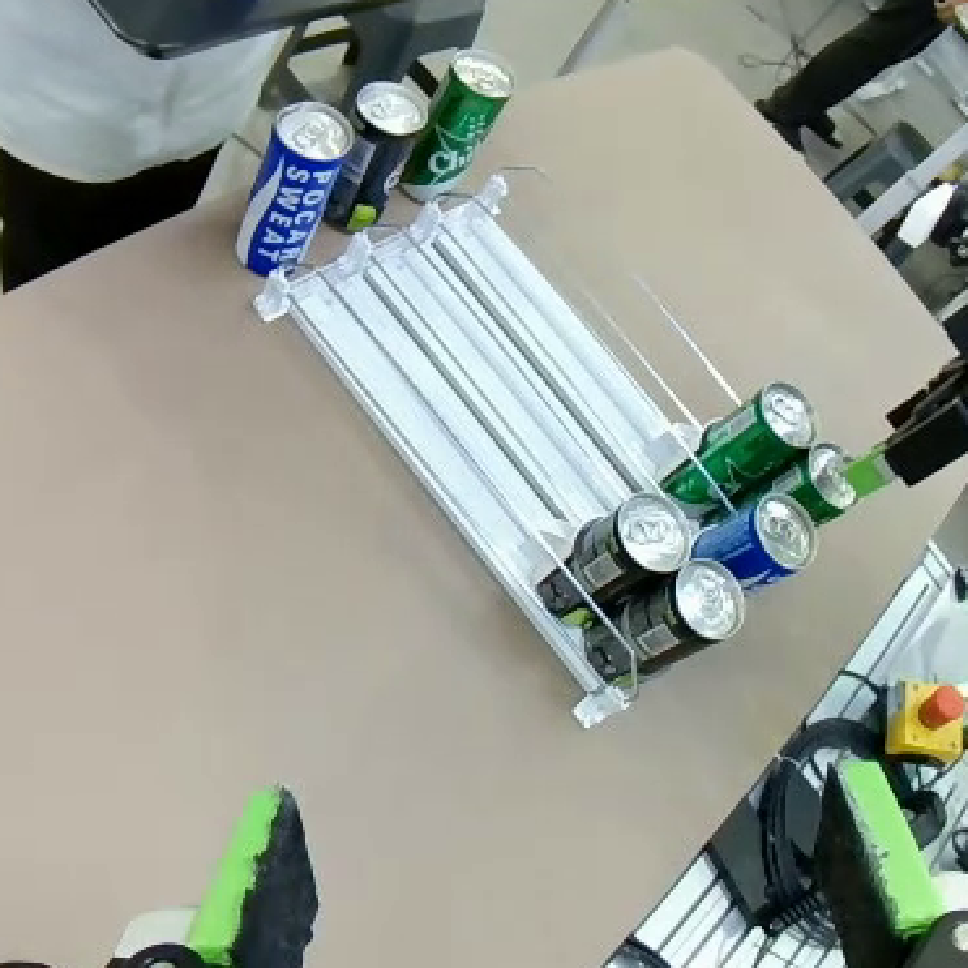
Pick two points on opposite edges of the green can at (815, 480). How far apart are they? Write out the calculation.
True size: about 4.5 cm
Edges: (799, 461), (841, 511)
Size in pixels = sqrt((841 - 799)^2 + (511 - 461)^2) = 65 px
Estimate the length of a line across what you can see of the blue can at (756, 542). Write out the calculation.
True size: about 5.2 cm
Edges: (737, 511), (779, 581)
Size in pixels = sqrt((779 - 737)^2 + (581 - 511)^2) = 82 px
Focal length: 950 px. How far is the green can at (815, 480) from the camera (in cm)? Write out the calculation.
Distance from the camera = focal length * true size / size in pixels = 950 * 4.5 / 65 = 65.8 cm
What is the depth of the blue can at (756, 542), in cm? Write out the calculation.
Distance from the camera = focal length * true size / size in pixels = 950 * 5.2 / 82 = 60.2 cm
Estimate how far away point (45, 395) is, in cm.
55.8
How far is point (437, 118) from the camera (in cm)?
66.8
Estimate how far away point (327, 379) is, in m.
0.648
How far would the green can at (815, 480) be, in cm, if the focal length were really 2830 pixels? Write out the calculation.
Distance from the camera = focal length * true size / size in pixels = 2830 * 4.5 / 65 = 195.9 cm
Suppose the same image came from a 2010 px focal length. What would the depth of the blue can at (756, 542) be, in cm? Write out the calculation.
Distance from the camera = focal length * true size / size in pixels = 2010 * 5.2 / 82 = 127.5 cm
